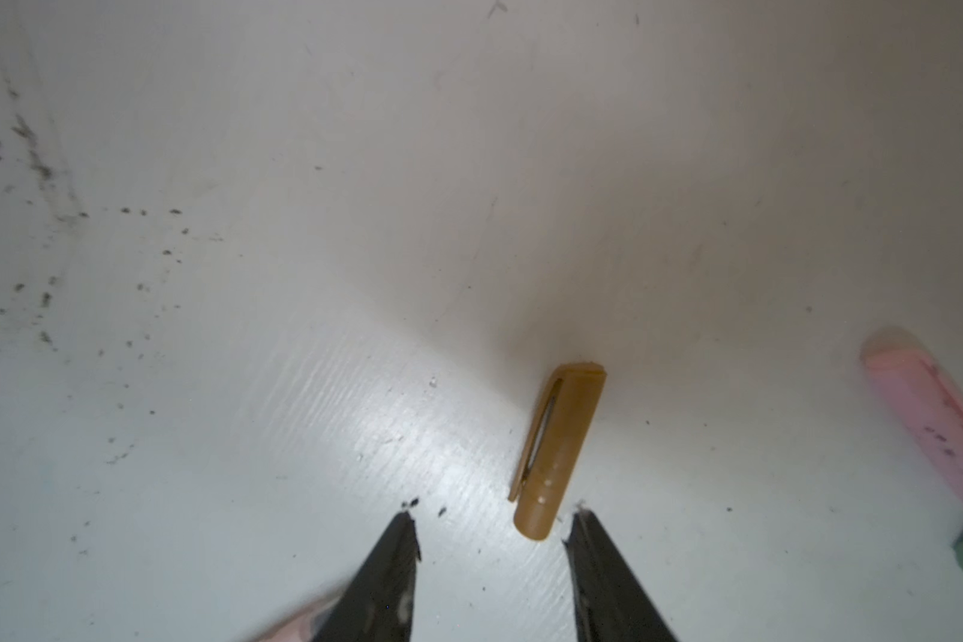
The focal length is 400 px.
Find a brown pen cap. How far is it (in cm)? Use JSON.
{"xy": [565, 410], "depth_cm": 12.8}
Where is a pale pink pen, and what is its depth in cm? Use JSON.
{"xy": [921, 395], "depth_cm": 11.7}
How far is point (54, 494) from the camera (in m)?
0.16
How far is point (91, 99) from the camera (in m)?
0.13
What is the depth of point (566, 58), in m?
0.12
